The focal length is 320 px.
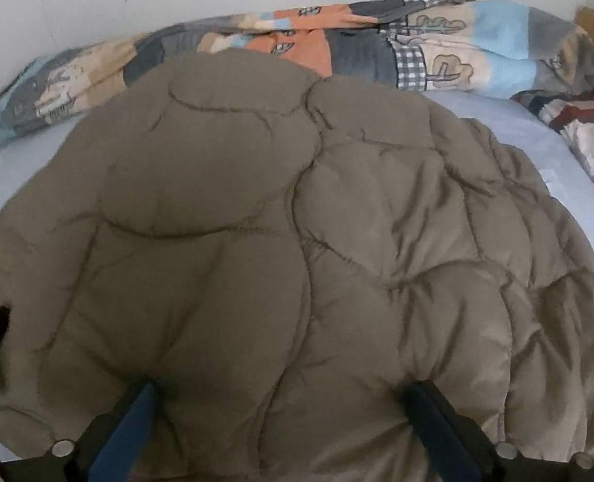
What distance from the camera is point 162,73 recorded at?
213 mm

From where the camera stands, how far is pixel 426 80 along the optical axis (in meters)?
0.519

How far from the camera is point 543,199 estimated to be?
0.204 m

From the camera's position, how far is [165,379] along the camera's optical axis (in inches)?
3.64

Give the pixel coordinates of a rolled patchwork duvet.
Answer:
(393, 39)

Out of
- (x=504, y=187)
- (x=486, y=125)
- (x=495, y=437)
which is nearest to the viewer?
(x=495, y=437)

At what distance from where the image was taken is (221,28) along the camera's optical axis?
0.544 meters

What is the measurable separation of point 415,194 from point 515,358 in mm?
91

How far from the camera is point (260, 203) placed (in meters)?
0.135

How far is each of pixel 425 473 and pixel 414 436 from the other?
0.55 inches

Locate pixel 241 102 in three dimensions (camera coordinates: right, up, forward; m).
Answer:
(-0.033, 0.088, 0.185)

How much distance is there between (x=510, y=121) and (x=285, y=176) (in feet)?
1.923

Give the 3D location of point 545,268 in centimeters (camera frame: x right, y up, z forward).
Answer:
(14.5, -0.9, 14.4)

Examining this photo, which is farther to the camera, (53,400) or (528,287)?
(528,287)

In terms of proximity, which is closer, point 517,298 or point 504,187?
point 517,298

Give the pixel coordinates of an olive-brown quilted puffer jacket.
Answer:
[264, 245]

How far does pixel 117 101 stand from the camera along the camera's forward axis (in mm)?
214

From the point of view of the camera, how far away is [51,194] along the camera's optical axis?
0.156m

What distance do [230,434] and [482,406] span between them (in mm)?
90
